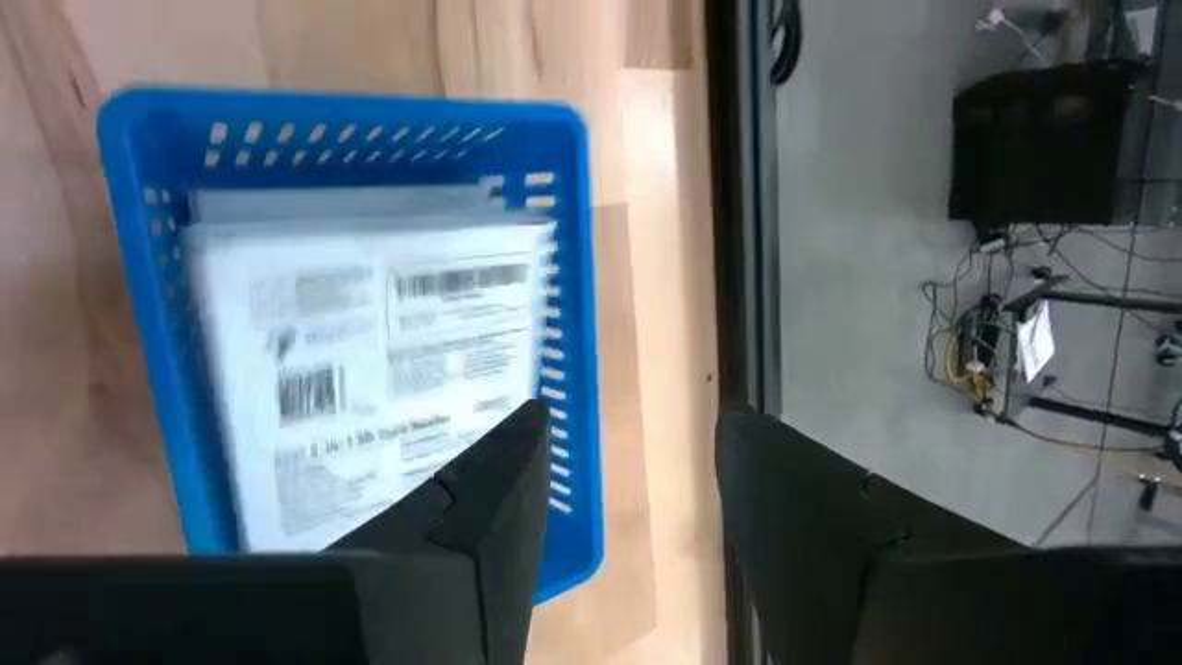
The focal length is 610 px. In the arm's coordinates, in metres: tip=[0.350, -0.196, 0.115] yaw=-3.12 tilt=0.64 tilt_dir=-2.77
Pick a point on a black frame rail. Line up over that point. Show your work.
Black frame rail: pixel (739, 202)
Where the gripper would land: (409, 333)
Gap right in the picture ≈ 0.153 m
Gap up in the picture ≈ 0.050 m
Picture right, in the arm's axes = (cos(yaw), sin(yaw)) = (cos(-3.12), sin(-3.12)) = (-1.000, -0.022)
Picture up, in the arm's axes = (-sin(yaw), cos(yaw)) = (0.022, -1.000)
Move = gap right × picture right + gap up × picture up = 0.153 × (-1.000, -0.022) + 0.050 × (0.022, -1.000) = (-0.152, -0.053) m
New position = tip + move = (0.350, -0.196) + (-0.152, -0.053) = (0.198, -0.249) m
Distance to move = √((-0.152)² + (-0.053)²) = 0.161 m
Lined up already (within 0.02 m)? 0.161 ≥ 0.02, so no
